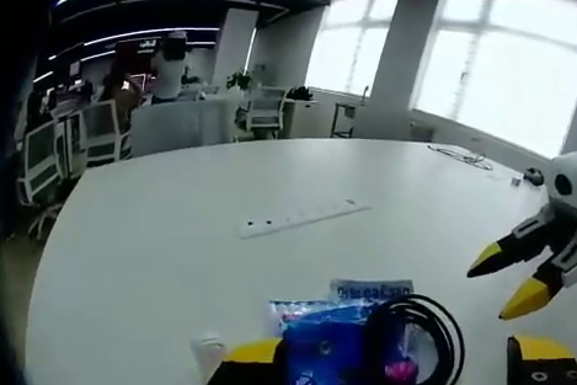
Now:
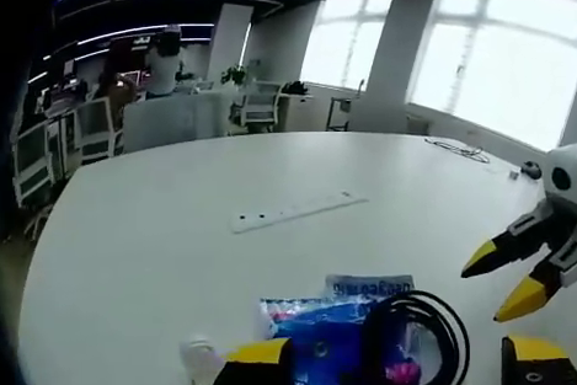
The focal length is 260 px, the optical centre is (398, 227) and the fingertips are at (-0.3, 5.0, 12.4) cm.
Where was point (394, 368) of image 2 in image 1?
[393, 366]
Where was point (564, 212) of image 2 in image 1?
[565, 216]
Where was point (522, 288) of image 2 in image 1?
[526, 288]
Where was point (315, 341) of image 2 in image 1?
[320, 340]
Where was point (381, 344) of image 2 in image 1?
[381, 343]
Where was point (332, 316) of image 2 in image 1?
[336, 317]
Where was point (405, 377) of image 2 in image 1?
[403, 374]
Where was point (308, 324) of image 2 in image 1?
[314, 323]
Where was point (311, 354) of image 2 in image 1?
[317, 352]
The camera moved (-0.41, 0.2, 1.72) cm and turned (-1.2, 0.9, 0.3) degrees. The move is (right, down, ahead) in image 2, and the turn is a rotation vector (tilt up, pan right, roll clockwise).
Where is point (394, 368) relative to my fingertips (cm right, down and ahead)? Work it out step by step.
Same point in image 1: (393, 366)
Lens distortion: too large to triangulate
Depth ≈ 19.9 cm
Right of the camera ≈ -0.4 cm
Down from the camera ≈ 12.1 cm
Offset = (right, down, depth) − fingertips = (-0.4, 12.1, 19.9) − (-0.3, 5.0, 12.4) = (-0.1, 7.1, 7.5) cm
Is that point where the fingertips would close? no
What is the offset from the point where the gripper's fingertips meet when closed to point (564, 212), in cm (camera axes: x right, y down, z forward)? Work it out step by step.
Same point in image 1: (565, 216)
Lens distortion: too large to triangulate
Depth ≈ 23.0 cm
Right of the camera ≈ 17.2 cm
Down from the camera ≈ -1.6 cm
Offset = (right, down, depth) − fingertips = (17.2, -1.6, 23.0) − (-0.3, 5.0, 12.4) = (17.5, -6.6, 10.6) cm
Is that point where the fingertips would close? no
